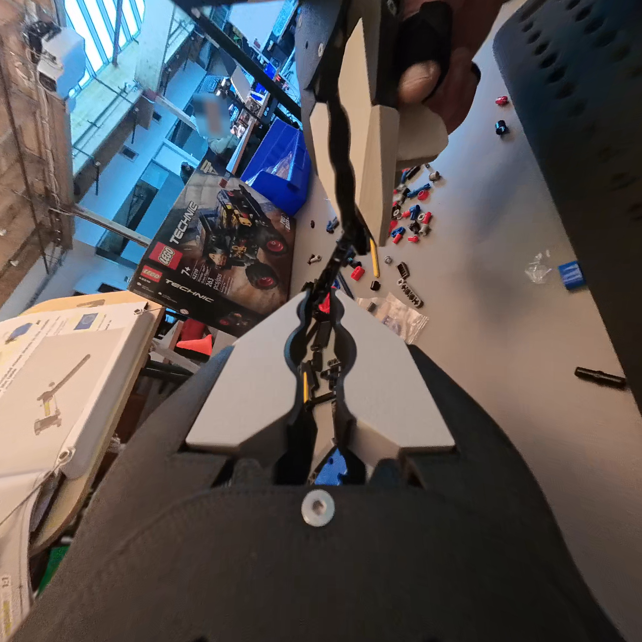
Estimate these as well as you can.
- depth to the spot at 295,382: 0.080 m
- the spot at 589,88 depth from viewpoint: 0.161 m
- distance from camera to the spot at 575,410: 0.128 m
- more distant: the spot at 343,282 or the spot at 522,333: the spot at 343,282
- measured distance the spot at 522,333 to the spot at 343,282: 0.193 m
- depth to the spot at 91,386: 0.315 m
